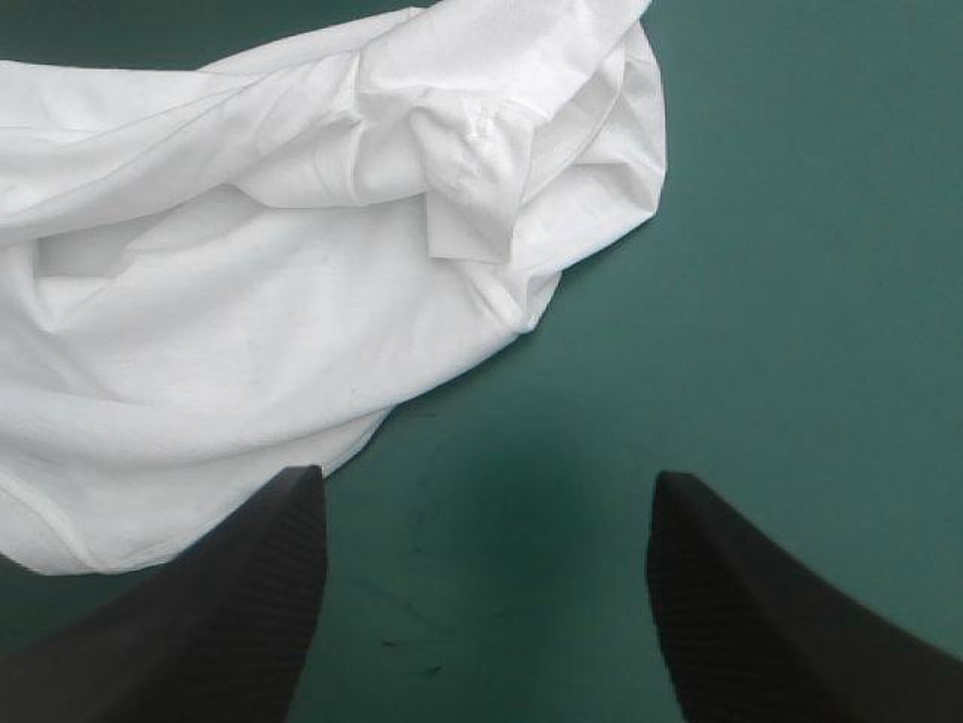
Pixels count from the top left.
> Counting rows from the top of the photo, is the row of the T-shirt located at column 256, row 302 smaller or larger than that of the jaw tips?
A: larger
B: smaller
B
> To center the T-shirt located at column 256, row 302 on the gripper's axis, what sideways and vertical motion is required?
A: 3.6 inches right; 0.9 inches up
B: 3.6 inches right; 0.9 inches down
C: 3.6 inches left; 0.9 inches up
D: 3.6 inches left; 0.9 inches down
D
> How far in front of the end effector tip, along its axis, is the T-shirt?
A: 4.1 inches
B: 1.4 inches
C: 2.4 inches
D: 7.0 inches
D
